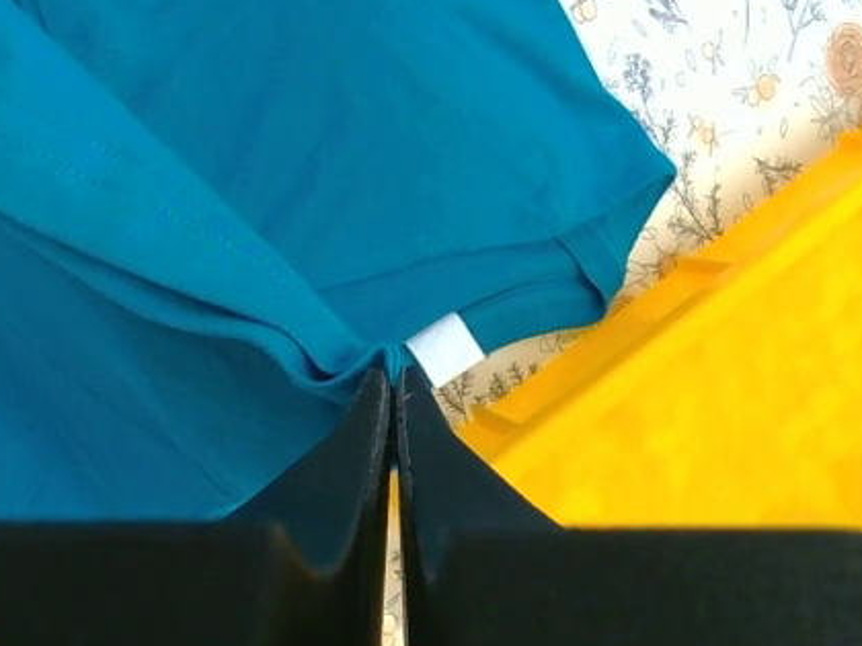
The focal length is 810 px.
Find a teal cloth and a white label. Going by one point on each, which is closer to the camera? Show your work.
Teal cloth: pixel (169, 93), depth ≈ 27.2 cm
White label: pixel (448, 349), depth ≈ 32.2 cm
Depths: 27.2 < 32.2
Closer to the camera: teal cloth
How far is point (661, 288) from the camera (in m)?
0.367
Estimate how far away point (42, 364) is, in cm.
23.5
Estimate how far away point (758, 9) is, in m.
0.395
